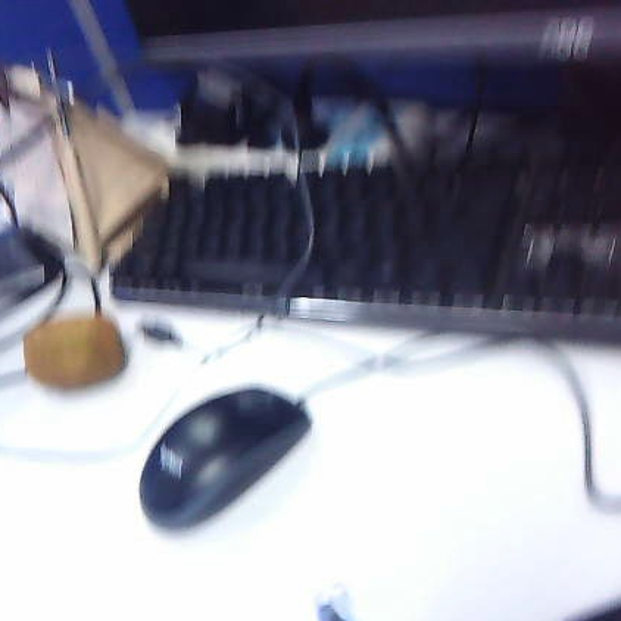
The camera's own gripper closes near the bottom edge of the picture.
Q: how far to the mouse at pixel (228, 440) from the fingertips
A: 0.264 meters
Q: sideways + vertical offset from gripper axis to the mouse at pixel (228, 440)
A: 0.013 meters right / 0.147 meters down
